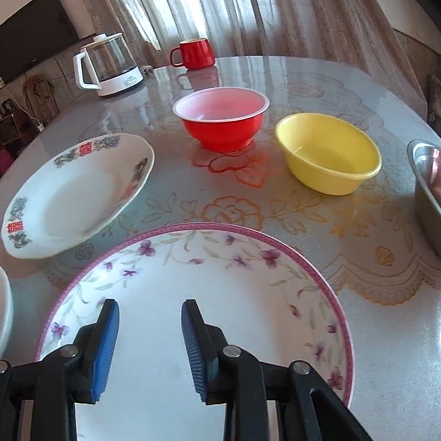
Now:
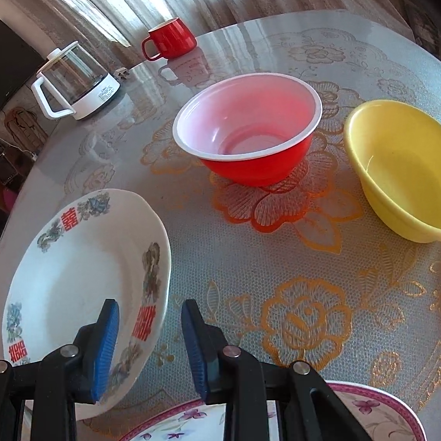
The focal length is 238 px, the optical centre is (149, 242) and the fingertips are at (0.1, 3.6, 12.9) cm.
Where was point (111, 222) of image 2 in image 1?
[115, 154]
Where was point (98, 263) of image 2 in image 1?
[98, 177]
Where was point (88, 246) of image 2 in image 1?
[92, 168]
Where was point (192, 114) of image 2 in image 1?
[188, 102]
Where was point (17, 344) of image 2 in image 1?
[16, 222]
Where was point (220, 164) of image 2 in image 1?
[195, 124]
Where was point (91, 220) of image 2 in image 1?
[102, 151]
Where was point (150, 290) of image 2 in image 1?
[135, 179]
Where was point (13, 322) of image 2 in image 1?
[17, 209]
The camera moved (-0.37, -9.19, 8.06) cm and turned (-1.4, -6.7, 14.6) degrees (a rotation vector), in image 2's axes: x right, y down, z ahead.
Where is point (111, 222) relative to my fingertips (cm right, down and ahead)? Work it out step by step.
In image 1: (115, 154)
Lens distortion: too large to triangulate
Depth: about 20.1 cm
Right of the camera = (x - centre x) * depth / focal length = (111 - 149) * 20.1 / 238 = -3.2 cm
Down from the camera = (y - centre y) * depth / focal length = (222 - 242) * 20.1 / 238 = -1.7 cm
From the fingertips = (right, down, depth) - fingertips = (-3.2, -1.7, 20.1) - (0.1, 3.6, 12.9) = (-3.3, -5.3, 7.2) cm
Between the fingers? no
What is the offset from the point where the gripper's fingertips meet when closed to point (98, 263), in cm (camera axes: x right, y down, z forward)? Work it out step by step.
In image 1: (98, 177)
Lens distortion: small
With the camera's turn undone = (98, 177) rotated by (1.4, 6.7, -14.6) degrees = (111, 184)
Disparity in y = 184 - 263 = -79 px
Pixels from centre = 184 - 242 = -58 px
Depth = (focal length * move down - pixels from centre * move ahead) / disparity = (238 * (-9.19) - (-58) * 8.06) / (-79) = (-2187.22 - (-467.48)) / (-79) = -1719.74 / (-79) = 21.8 cm
Right of the camera = (x - centre x) * depth / focal length = (98 - 149) * 21.8 / 238 = -4.7 cm
Down from the camera = (y - centre y) * depth / focal length = (263 - 242) * 21.8 / 238 = 1.9 cm
From the fingertips = (right, down, depth) - fingertips = (-4.7, 1.9, 21.8) - (0.1, 3.6, 12.9) = (-4.8, -1.7, 8.9) cm
Between the fingers? no
